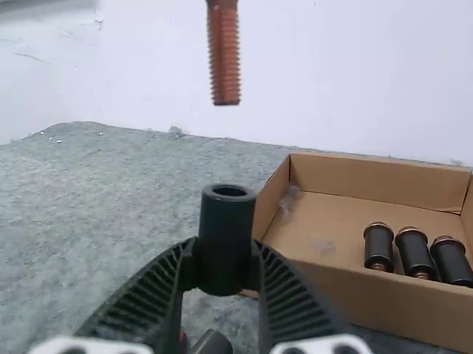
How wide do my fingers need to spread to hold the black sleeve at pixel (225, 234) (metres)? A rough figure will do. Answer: 0.02 metres
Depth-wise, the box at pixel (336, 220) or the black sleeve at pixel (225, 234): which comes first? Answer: the black sleeve
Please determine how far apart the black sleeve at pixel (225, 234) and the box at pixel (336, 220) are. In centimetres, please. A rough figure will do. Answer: 21 centimetres
